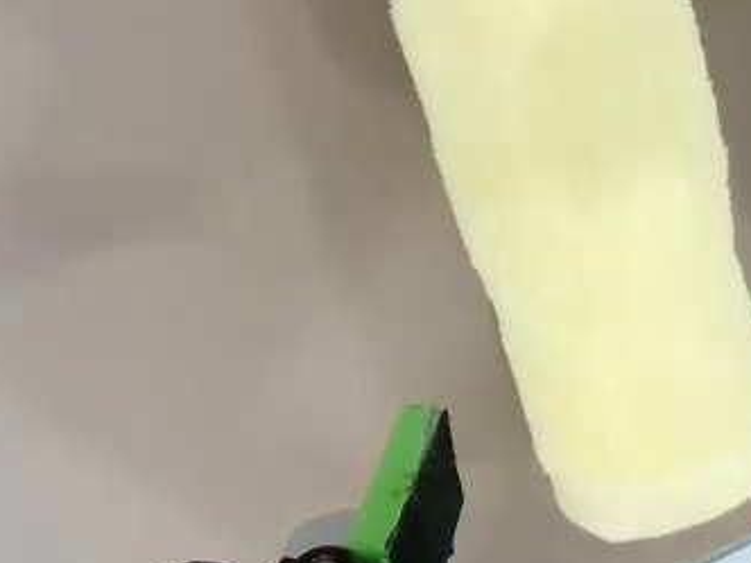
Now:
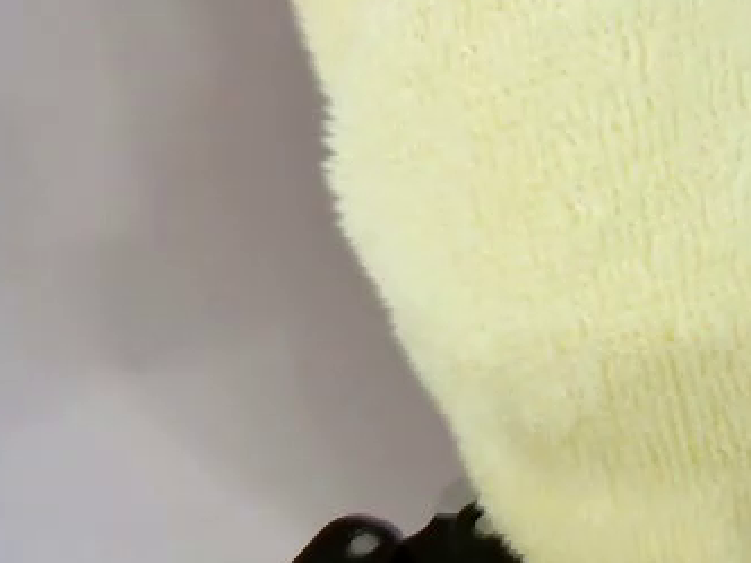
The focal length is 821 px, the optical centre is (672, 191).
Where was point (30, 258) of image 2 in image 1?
[27, 143]
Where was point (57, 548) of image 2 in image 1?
out of view
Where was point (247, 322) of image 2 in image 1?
[210, 200]
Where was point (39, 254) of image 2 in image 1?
[37, 139]
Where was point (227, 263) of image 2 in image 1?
[202, 149]
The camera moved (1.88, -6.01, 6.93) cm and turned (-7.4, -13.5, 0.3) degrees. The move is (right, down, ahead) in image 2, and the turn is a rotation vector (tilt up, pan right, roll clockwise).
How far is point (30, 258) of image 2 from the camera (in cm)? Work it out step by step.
In image 1: (27, 143)
Lens distortion: too large to triangulate
Depth ≈ 16.8 cm
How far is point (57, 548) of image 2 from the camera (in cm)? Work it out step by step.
In image 1: out of view, so can't triangulate
Depth ≈ 19.7 cm
